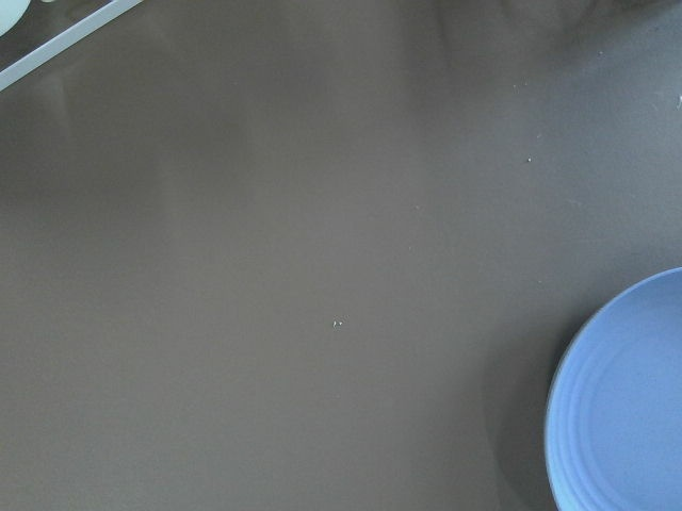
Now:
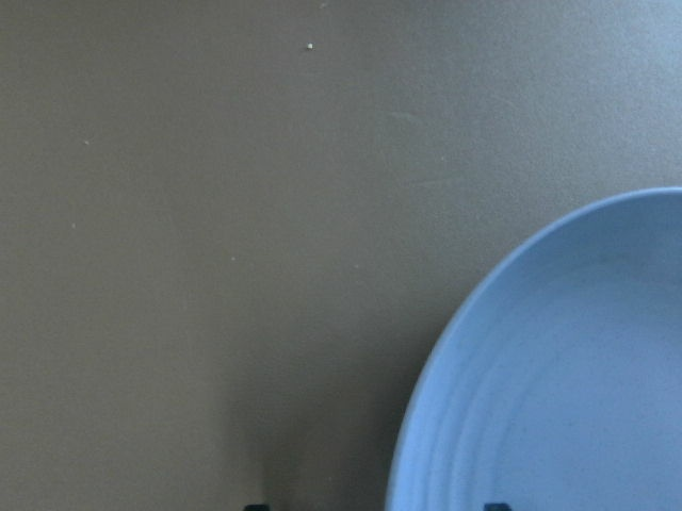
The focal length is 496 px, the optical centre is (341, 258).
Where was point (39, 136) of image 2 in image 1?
[396, 201]
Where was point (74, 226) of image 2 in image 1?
[409, 247]
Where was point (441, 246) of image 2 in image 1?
[585, 273]
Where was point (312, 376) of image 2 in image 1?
[511, 331]
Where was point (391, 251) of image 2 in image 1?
[558, 273]
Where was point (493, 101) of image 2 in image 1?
[627, 194]
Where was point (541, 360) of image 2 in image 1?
[629, 339]
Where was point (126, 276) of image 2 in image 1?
[431, 273]
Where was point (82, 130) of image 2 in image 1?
[415, 199]
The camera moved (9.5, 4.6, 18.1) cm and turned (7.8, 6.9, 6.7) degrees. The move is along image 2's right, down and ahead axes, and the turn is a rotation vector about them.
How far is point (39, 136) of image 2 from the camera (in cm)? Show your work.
Match in image 1: (396, 201)
Lens distortion: small
Without the rotation = (396, 201) rotated by (-7.8, -6.9, -6.7) degrees = (333, 266)
Parallax in x = 333 - 39 = 294 px
Pixels from centre = 333 - 341 = -8 px
Depth = (focal length * move right - pixels from centre * move ahead) / parallax = (496 * 9.5 - (-8) * 18.1) / 294 = (4712 - (-144.8)) / 294 = 4856.8 / 294 = 16.5 cm
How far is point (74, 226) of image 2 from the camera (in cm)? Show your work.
Match in image 1: (409, 247)
Lens distortion: small
Without the rotation = (409, 247) rotated by (-7.8, -6.9, -6.7) degrees = (351, 310)
Parallax in x = 351 - 74 = 277 px
Pixels from centre = 351 - 341 = 10 px
Depth = (focal length * move right - pixels from centre * move ahead) / parallax = (496 * 9.5 - 10 * 18.1) / 277 = (4712 - 181) / 277 = 4531 / 277 = 16.4 cm
